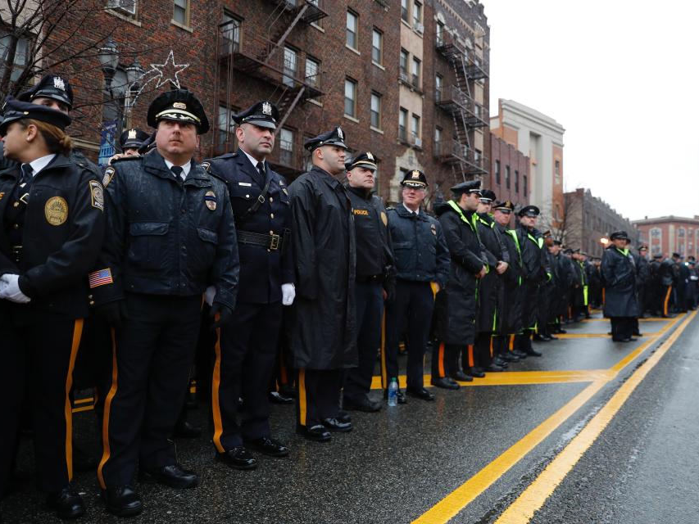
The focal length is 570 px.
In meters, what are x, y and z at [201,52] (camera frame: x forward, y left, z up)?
(17.14, 4.44, 6.30)

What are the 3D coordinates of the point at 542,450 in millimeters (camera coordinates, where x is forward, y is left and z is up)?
(4184, -1426, -1398)

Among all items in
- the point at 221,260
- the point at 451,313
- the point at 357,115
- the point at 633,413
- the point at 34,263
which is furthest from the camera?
the point at 357,115

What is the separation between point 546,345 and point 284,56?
14.3 meters

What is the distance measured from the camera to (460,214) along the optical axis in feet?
22.7

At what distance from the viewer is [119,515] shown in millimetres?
2991

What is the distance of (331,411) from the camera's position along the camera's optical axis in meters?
4.73

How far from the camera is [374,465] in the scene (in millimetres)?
3818

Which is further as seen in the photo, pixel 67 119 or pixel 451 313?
pixel 451 313

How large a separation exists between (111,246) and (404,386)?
13.8 ft

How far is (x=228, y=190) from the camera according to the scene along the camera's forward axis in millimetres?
3871

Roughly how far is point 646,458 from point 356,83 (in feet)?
72.1

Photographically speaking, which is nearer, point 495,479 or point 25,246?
point 25,246

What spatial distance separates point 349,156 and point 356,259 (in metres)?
17.9

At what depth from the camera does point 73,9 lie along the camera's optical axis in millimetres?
10139

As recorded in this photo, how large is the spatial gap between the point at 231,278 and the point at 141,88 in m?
11.6

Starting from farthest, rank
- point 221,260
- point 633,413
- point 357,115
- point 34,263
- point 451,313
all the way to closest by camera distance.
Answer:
point 357,115
point 451,313
point 633,413
point 221,260
point 34,263

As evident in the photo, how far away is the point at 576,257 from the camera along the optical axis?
1716 cm

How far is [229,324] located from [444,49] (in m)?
29.5

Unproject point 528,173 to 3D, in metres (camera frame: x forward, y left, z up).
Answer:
(45.31, -14.38, 7.06)

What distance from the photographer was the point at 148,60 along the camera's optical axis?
15.1 metres

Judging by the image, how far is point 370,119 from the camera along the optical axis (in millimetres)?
24833

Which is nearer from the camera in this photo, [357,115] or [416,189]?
[416,189]
